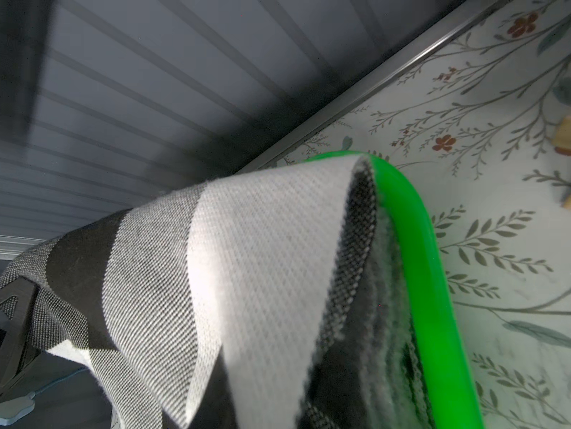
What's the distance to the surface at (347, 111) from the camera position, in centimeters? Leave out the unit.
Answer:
29.8
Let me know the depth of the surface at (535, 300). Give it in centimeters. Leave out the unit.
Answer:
18.5
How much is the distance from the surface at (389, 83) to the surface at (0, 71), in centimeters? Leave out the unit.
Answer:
39.2
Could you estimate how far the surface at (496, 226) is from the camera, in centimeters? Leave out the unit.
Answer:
20.2
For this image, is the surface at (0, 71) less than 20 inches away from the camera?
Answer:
Yep
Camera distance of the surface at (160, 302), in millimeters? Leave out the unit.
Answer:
102
